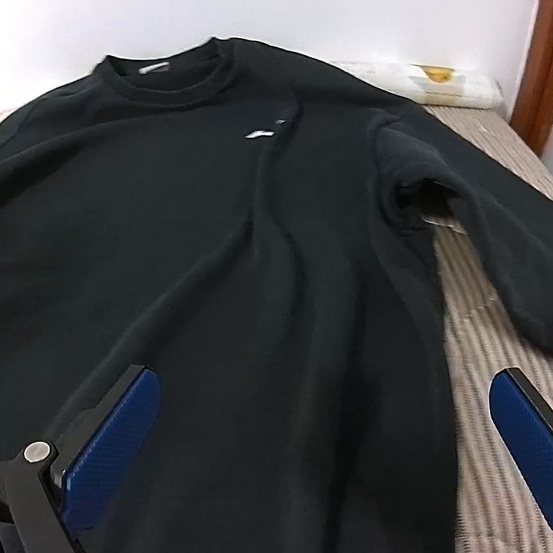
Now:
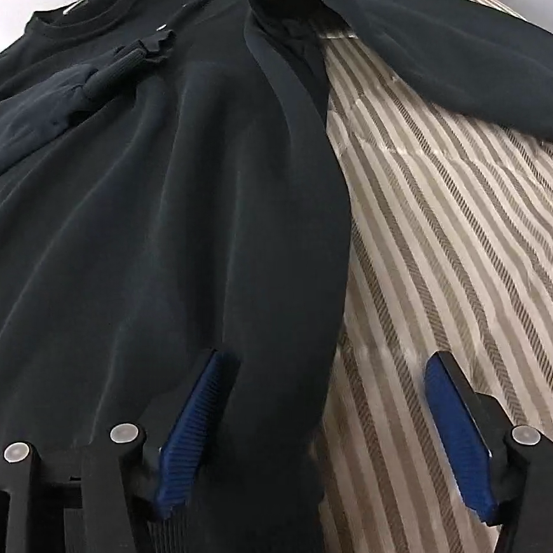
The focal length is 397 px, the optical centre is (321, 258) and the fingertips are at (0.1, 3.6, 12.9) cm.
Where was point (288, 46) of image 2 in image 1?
[406, 237]
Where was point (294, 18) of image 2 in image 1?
[412, 204]
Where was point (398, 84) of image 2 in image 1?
[495, 304]
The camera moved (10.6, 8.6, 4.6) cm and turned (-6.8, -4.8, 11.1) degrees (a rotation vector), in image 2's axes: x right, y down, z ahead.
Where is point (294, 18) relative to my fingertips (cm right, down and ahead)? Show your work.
In image 1: (412, 204)
Lens distortion: significant, but it mostly cancels in the depth
Without the rotation = (412, 204) rotated by (6.8, 4.8, -11.1) degrees = (433, 133)
Disparity in x = 433 − 294 = 139 px
Pixels from centre = 433 − 321 = 112 px
Depth = (focal length × move right − pixels from centre × move ahead) / disparity = (397 × 10.6 − 112 × 4.6) / 139 = (4208.2 − 515.2) / 139 = 3693 / 139 = 26.6 cm
Right of the camera ≈ -2.1 cm
Down from the camera ≈ -18.6 cm
From the fingertips = (right, down, depth) − fingertips = (-2.1, -18.6, 26.6) − (0.1, 3.6, 12.9) = (-2.2, -22.2, 13.7) cm
Is that point where the fingertips would close? no
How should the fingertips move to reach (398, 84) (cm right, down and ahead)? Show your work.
In image 1: (495, 304)
Lens distortion: too large to triangulate
Estimated depth ≈ 22.4 cm
Right of the camera ≈ 4.7 cm
Down from the camera ≈ -10.6 cm
From the fingertips = (right, down, depth) − fingertips = (4.7, -10.6, 22.4) − (0.1, 3.6, 12.9) = (4.6, -14.2, 9.5) cm
Is that point where the fingertips would close? no
